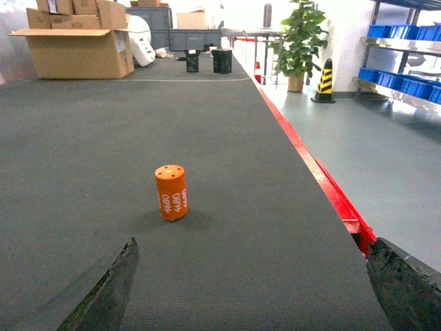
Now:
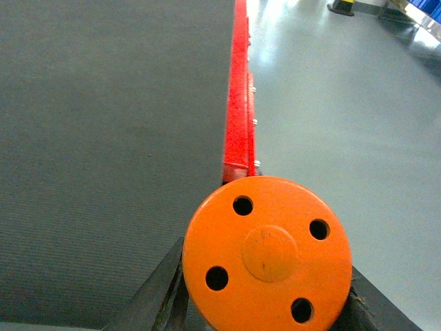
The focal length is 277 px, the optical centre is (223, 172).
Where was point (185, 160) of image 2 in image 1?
[317, 223]
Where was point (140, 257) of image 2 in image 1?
[330, 286]
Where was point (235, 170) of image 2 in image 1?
[349, 225]
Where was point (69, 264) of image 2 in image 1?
[289, 296]
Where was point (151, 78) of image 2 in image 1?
[257, 176]
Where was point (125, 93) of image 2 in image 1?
[248, 188]
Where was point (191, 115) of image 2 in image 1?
[300, 194]
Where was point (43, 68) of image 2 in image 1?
[187, 182]
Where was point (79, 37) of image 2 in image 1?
[193, 158]
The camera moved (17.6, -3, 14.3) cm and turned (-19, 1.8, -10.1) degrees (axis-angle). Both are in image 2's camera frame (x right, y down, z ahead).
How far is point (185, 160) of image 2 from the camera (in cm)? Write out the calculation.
Match in image 1: (317, 223)
Lens distortion: small
With the camera's turn undone = (317, 223) rotated by (19, -1.8, 10.1) degrees = (304, 145)
Shift in x = 304 - 185 = 119 px
Pixels from centre = 304 - 223 = 81 px
Depth = (focal length * move right - pixels from centre * move ahead) / shift = (277 * 17.6 - 81 * 14.3) / 119 = (4875.2 - 1158.3) / 119 = 3716.9 / 119 = 31.2 cm
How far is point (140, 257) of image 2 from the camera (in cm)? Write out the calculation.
Match in image 1: (330, 286)
Lens distortion: small
With the camera's turn undone = (330, 286) rotated by (19, -1.8, 10.1) degrees = (300, 202)
Shift in x = 300 - 140 = 160 px
Pixels from centre = 300 - 223 = 77 px
Depth = (focal length * move right - pixels from centre * move ahead) / shift = (277 * 17.6 - 77 * 14.3) / 160 = (4875.2 - 1101.1) / 160 = 3774.1 / 160 = 23.6 cm
